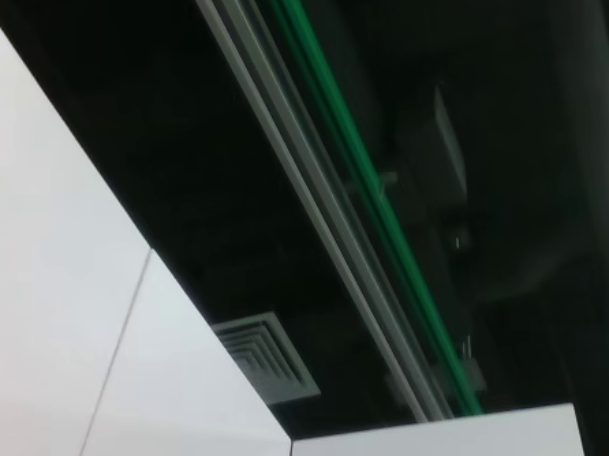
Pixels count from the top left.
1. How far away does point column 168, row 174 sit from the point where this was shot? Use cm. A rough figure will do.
Close to 283 cm.
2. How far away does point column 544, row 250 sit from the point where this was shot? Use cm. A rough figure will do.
Close to 320 cm.
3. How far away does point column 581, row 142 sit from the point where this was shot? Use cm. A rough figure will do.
Close to 287 cm.
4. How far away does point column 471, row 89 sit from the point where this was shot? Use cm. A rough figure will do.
Close to 277 cm.
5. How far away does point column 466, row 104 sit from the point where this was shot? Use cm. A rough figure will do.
Close to 280 cm.
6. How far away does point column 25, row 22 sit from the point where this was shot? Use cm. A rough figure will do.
Close to 248 cm.
